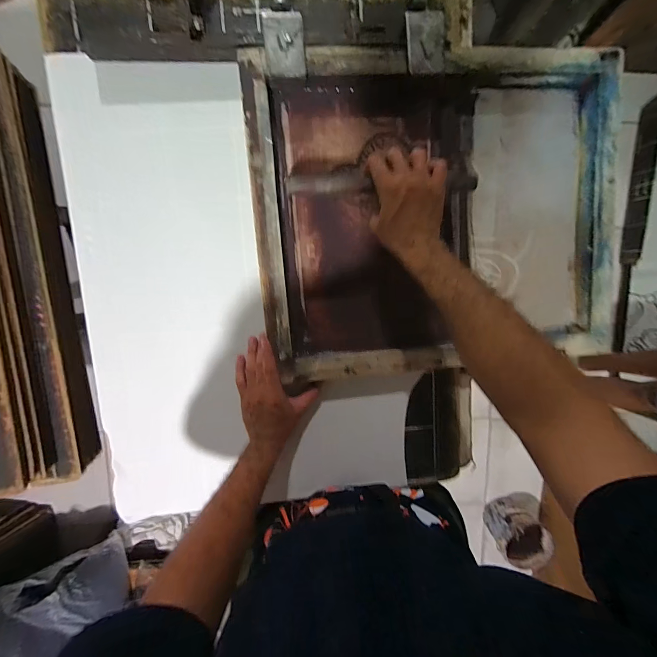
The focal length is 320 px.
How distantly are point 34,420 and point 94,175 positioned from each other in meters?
0.453

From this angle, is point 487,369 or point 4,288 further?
point 4,288

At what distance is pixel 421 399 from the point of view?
0.559m

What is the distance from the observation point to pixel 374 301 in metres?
0.516

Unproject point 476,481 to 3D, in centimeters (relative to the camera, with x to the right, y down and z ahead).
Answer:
(67.8, 70.3, 146.9)

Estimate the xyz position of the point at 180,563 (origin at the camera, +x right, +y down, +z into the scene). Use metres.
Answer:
(-0.143, 0.227, 0.308)

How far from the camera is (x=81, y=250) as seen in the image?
477 millimetres

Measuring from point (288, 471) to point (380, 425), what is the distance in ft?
0.595

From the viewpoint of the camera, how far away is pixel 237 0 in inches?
18.01

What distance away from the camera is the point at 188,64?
1.520ft

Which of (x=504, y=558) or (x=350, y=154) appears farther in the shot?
(x=504, y=558)

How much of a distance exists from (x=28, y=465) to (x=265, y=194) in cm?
63.9

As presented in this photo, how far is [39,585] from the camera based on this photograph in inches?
40.25

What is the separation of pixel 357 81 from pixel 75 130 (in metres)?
0.408

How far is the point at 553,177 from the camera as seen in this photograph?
0.519 meters

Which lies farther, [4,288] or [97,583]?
[97,583]

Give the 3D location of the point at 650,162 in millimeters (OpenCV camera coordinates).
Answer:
(1217, -626, 1207)

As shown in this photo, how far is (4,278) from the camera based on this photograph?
0.554m

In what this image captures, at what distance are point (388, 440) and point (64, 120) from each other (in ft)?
2.308

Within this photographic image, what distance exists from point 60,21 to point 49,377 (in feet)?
1.872

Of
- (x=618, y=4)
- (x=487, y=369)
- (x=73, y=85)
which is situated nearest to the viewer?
(x=487, y=369)

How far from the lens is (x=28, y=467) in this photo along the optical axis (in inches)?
22.67

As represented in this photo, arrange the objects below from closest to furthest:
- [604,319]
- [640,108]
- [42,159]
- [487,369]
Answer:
[487,369], [604,319], [42,159], [640,108]
